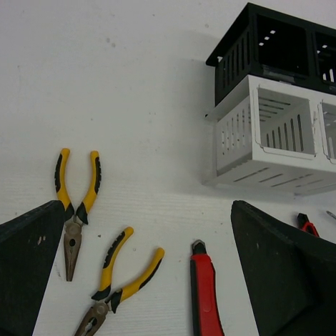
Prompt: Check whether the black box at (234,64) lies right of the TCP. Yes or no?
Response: Yes.

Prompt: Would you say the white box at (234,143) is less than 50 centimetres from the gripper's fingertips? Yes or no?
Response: Yes.

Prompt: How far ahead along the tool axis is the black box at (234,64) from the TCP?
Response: Approximately 280 millimetres.

